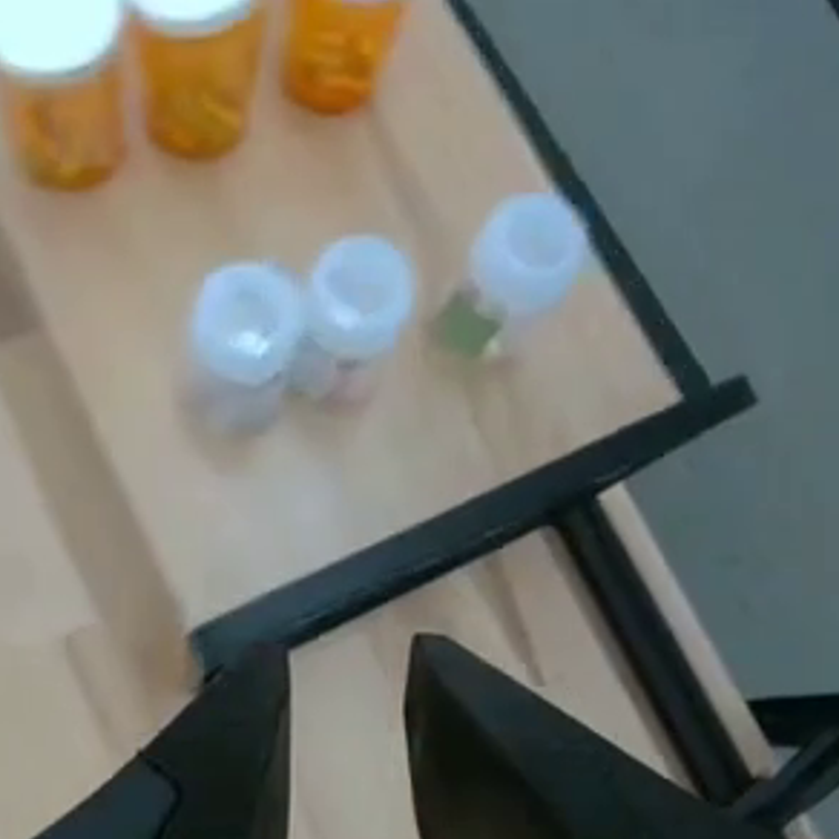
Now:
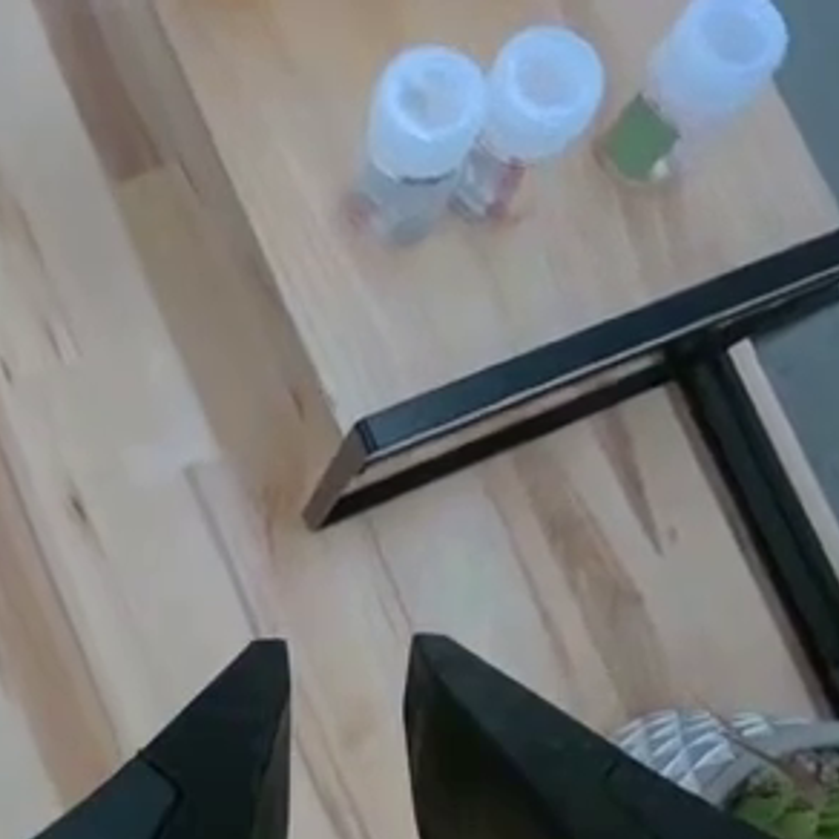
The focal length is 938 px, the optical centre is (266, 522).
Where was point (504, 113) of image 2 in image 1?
[322, 320]
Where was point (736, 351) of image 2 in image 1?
[608, 497]
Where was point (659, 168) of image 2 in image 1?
[492, 350]
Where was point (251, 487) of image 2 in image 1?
[131, 653]
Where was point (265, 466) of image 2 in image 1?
[145, 631]
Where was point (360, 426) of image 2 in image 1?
[195, 636]
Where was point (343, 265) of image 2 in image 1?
[187, 457]
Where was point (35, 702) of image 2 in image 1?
out of view
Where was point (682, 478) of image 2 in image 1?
[565, 621]
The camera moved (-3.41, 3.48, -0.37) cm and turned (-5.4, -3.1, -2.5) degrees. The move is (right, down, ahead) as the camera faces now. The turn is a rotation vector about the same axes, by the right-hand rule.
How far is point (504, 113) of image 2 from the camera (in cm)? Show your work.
Match in image 1: (322, 320)
Lens distortion: small
With the camera's turn undone = (322, 320) rotated by (5.4, 3.1, 2.5) degrees = (386, 228)
Parallax in x = 386 - 504 = -118 px
Pixels from centre = 386 - 266 = 120 px
Depth = (focal length · move right - pixels from centre · move ahead) / parallax = (938 · (-3.41) - 120 · (-0.37)) / (-118) = (-3198.58 - (-44.4)) / (-118) = -3154.18 / (-118) = 26.7 cm
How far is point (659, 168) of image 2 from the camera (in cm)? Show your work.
Match in image 1: (492, 350)
Lens distortion: small
With the camera's turn undone = (492, 350) rotated by (5.4, 3.1, 2.5) degrees = (562, 265)
Parallax in x = 562 - 659 = -97 px
Pixels from centre = 562 - 266 = 296 px
Depth = (focal length · move right - pixels from centre · move ahead) / parallax = (938 · (-3.41) - 296 · (-0.37)) / (-97) = (-3198.58 - (-109.52)) / (-97) = -3089.06 / (-97) = 31.8 cm
